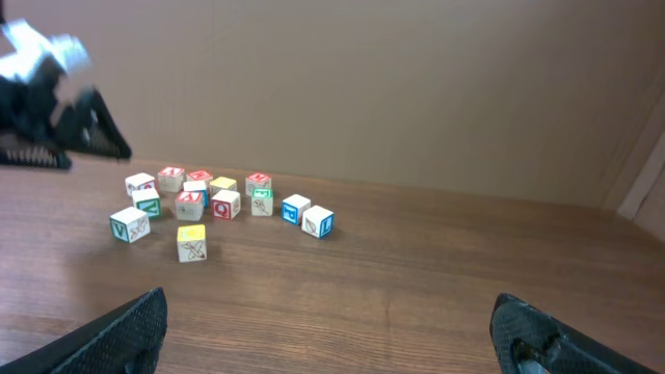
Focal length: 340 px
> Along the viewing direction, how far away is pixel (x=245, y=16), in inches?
I'd estimate 20.8 in.
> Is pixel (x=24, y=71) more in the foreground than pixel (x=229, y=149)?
yes
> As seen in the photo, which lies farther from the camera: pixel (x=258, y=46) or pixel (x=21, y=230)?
Pixel (x=258, y=46) is further away.
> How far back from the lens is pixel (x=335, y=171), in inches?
The camera is 25.2 in from pixel (x=335, y=171).
